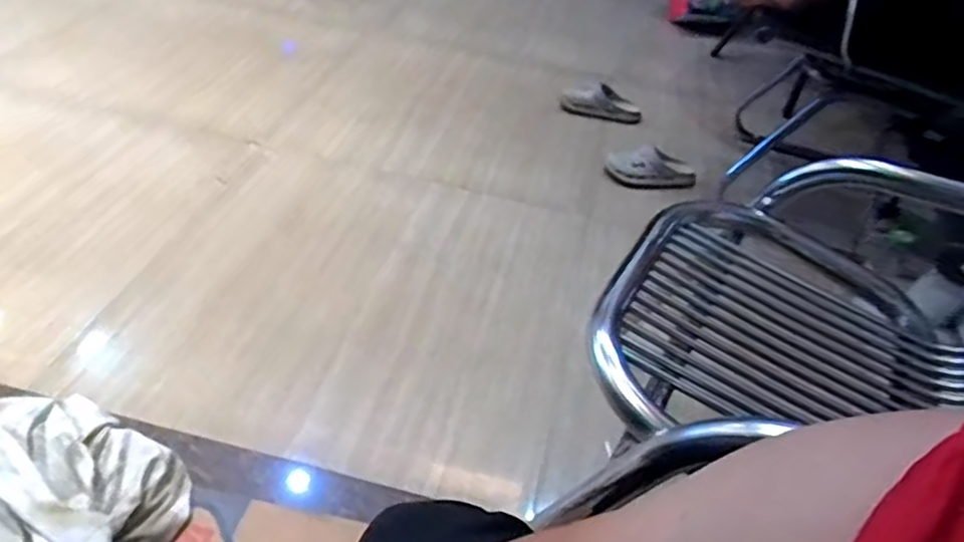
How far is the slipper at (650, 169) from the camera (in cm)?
174.8
